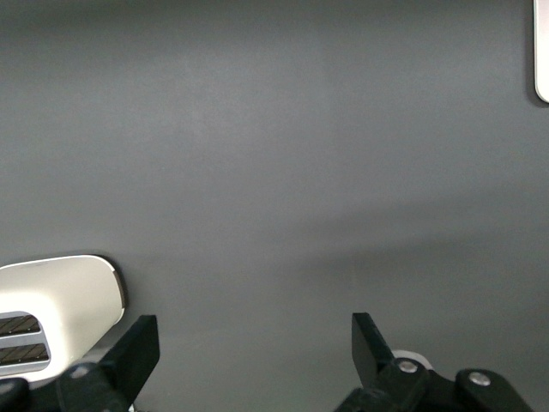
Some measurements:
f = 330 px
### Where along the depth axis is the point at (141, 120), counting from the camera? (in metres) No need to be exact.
0.53 metres.

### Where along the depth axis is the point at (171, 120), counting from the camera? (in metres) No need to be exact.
0.53 metres.

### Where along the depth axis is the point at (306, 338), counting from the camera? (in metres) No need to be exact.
0.60 metres.

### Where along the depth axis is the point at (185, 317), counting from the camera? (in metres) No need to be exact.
0.60 metres.

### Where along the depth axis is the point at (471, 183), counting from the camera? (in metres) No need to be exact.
0.54 metres.

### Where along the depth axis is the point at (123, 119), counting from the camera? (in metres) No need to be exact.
0.54 metres.

